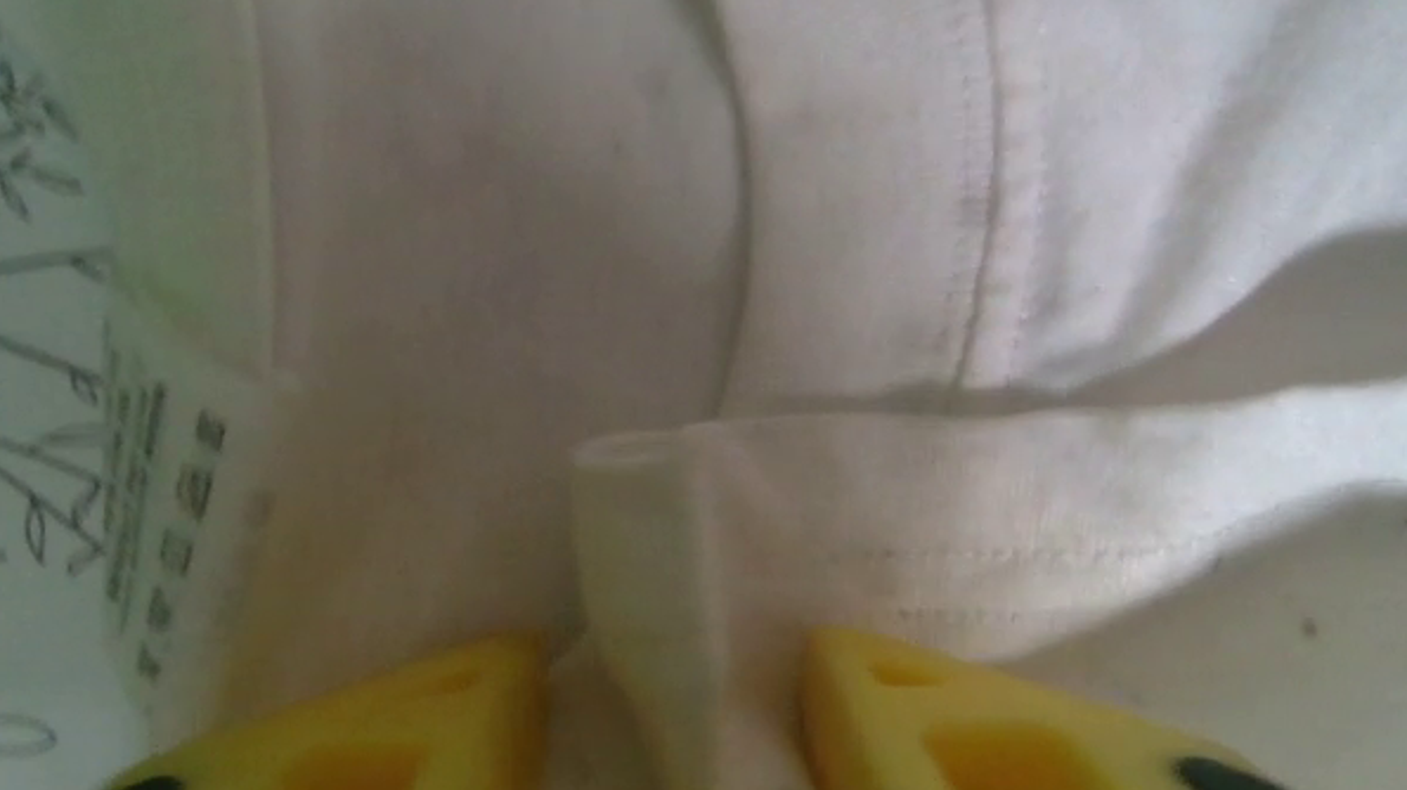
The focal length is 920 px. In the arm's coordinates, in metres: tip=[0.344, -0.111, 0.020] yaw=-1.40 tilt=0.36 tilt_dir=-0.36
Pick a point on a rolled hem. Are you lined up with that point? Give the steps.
Rolled hem: pixel (686, 545)
Going straight down, the gripper lands at: (676, 669)
Offset right in the image ≈ 0.001 m
Offset up in the image ≈ 0.016 m
Image right, in the arm's axes = (cos(yaw), sin(yaw)) = (cos(-1.40), sin(-1.40)) = (0.170, -0.985)
Image up, in the arm's axes = (-sin(yaw), cos(yaw)) = (0.985, 0.170)
Move = offset right · image right + offset up · image up = 0.001 · (0.170, -0.985) + 0.016 · (0.985, 0.170) = (0.016, 0.002) m
Goal = tip + move = (0.344, -0.111) + (0.016, 0.002) = (0.360, -0.109) m
Distance to move = √(0.016² + 0.002²) = 0.016 m
Lined up (within 0.02 m)? 0.016 < 0.02, so yes
